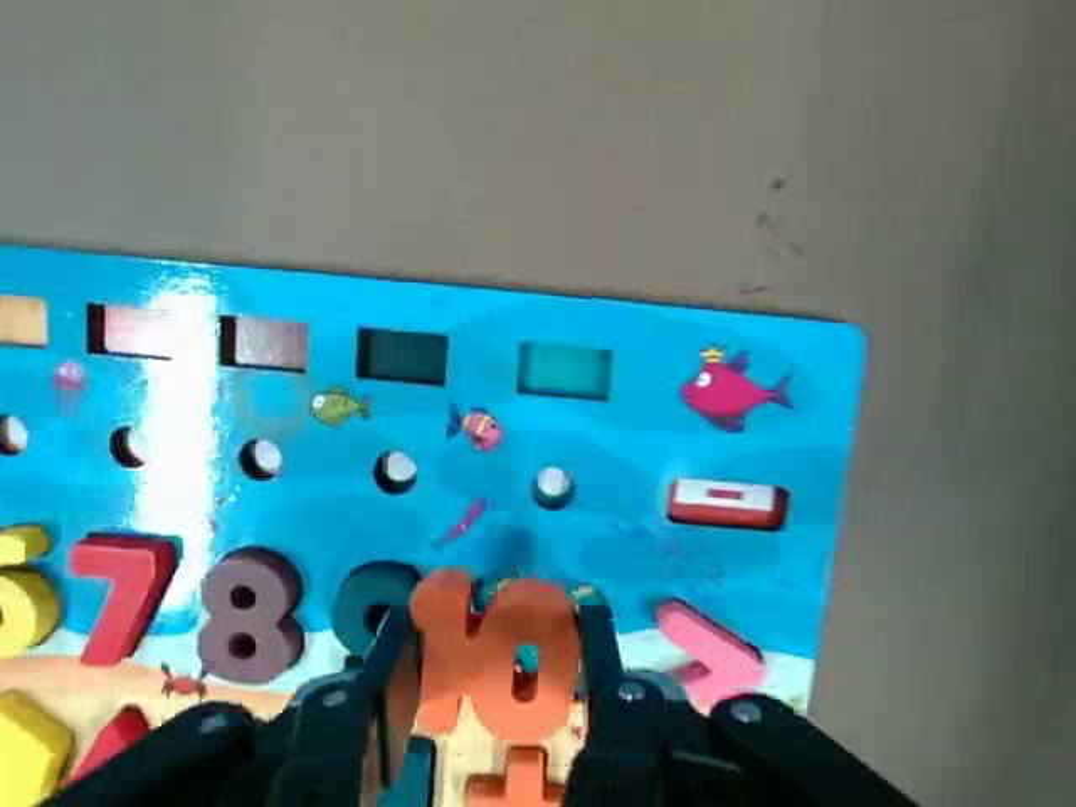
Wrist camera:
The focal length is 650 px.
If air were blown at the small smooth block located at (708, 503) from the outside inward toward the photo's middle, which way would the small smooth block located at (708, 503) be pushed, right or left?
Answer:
left
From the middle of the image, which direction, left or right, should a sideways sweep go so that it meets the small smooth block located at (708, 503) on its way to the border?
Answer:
right
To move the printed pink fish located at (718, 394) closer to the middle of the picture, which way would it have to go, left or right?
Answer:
left
